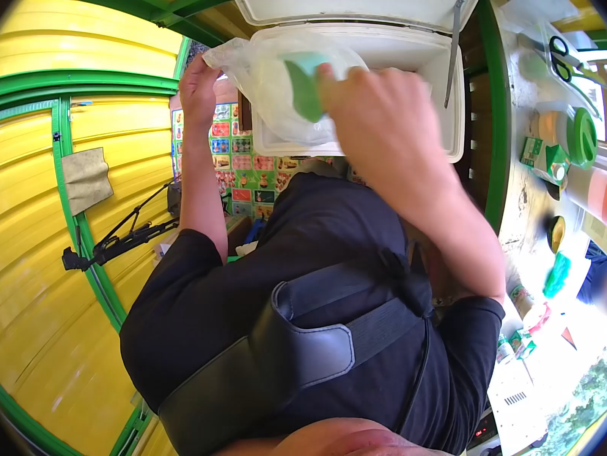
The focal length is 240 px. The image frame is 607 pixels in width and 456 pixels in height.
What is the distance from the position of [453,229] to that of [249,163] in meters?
1.284

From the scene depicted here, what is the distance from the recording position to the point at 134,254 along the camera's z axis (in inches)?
37.12

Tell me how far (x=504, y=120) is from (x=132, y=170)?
1845 mm

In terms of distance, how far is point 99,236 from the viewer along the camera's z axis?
31.95 inches

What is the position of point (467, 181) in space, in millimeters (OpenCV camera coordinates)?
(1006, -274, 1163)

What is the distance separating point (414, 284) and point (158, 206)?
1115 millimetres

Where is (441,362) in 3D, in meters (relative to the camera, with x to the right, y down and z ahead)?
(0.141, 0.139, 0.179)

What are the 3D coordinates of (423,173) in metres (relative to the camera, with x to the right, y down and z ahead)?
(0.081, -0.036, 0.140)

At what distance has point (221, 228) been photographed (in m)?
0.406

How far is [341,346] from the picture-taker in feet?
0.502

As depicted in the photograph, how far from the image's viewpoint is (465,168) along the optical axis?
1.136 metres

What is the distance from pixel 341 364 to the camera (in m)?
0.148

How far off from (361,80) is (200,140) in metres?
0.272

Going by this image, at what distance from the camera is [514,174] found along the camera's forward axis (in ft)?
1.165

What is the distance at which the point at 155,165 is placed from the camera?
1460 mm

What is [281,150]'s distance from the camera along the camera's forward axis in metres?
0.507
